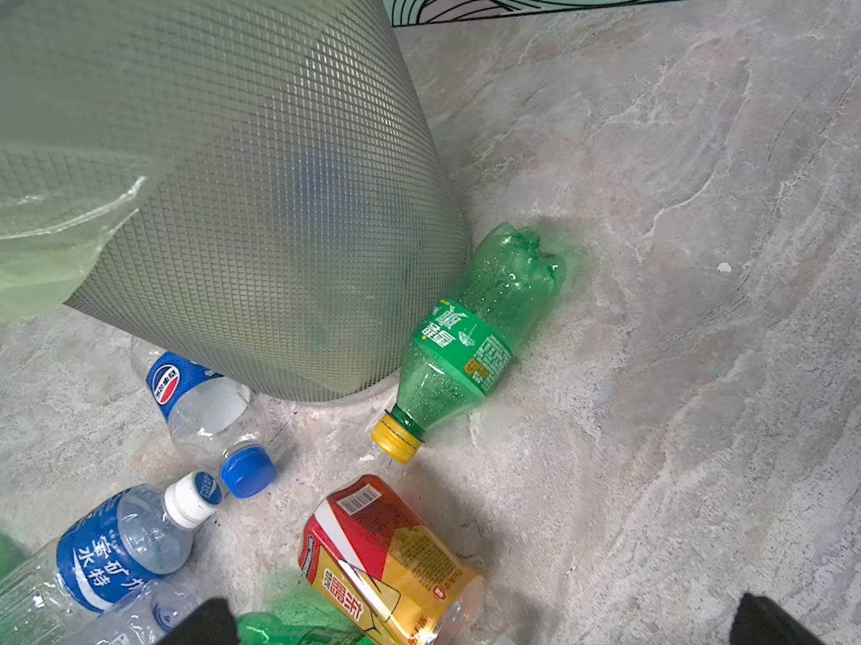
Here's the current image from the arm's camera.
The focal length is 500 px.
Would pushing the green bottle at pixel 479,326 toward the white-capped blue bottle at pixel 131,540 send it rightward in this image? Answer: no
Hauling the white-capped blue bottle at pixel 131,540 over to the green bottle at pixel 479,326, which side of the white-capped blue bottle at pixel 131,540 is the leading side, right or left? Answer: right
